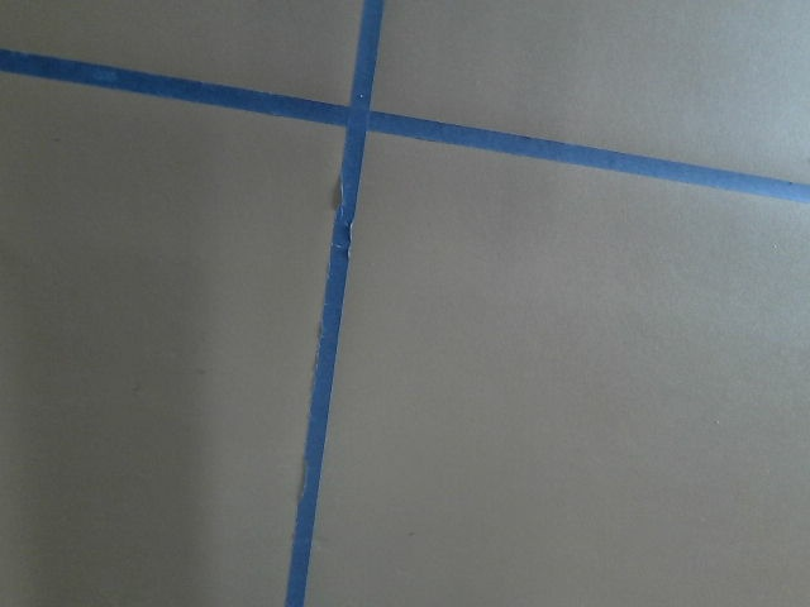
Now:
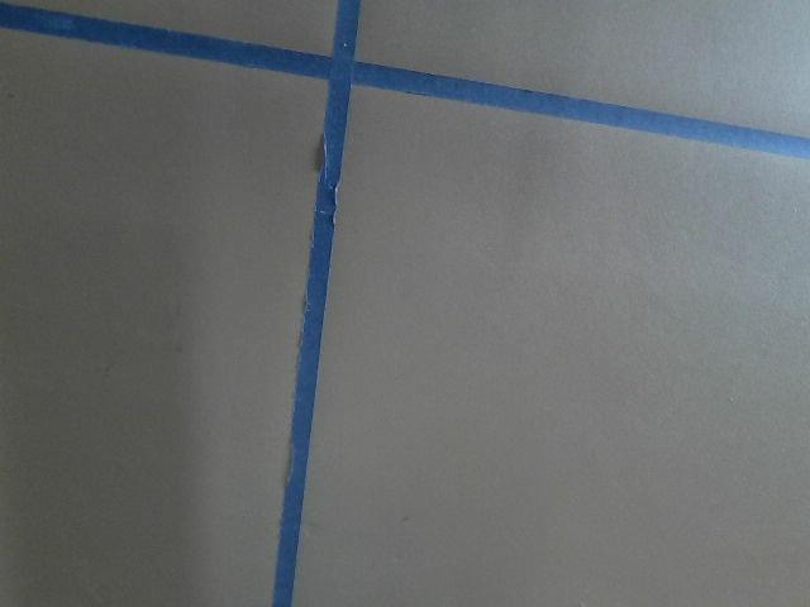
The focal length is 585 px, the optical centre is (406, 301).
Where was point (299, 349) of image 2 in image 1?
[314, 373]
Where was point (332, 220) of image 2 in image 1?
[347, 254]
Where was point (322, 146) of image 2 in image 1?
[338, 186]
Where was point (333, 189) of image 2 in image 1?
[348, 225]
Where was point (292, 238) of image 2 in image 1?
[310, 270]
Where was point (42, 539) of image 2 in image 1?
[70, 550]
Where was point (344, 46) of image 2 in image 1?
[361, 97]
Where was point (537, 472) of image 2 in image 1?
[535, 490]
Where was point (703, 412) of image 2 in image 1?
[691, 435]
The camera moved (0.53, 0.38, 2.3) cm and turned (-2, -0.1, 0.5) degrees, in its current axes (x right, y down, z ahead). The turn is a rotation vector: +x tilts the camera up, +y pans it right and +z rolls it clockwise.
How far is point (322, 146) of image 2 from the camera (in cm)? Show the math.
In image 1: (338, 186)
Lens distortion: small
With the camera's turn undone = (338, 186) rotated by (2, 0.1, -0.5) degrees = (337, 165)
Shift in y = 165 − 146 = 19 px
Pixels from centre = 165 − 301 = -136 px
Depth = (focal length × move down − pixels from centre × move ahead) ÷ shift = (585 × 0.38 − (-136) × 2.3) ÷ 19 = (222.3 − (-312.8)) ÷ 19 = 535.1 ÷ 19 = 28.2 cm
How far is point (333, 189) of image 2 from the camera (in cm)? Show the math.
In image 1: (348, 225)
Lens distortion: small
With the camera's turn undone = (348, 225) rotated by (2, 0.1, -0.5) degrees = (348, 205)
Shift in y = 205 − 189 = 16 px
Pixels from centre = 205 − 301 = -96 px
Depth = (focal length × move down − pixels from centre × move ahead) ÷ shift = (585 × 0.38 − (-96) × 2.3) ÷ 16 = (222.3 − (-220.8)) ÷ 16 = 443.1 ÷ 16 = 27.7 cm
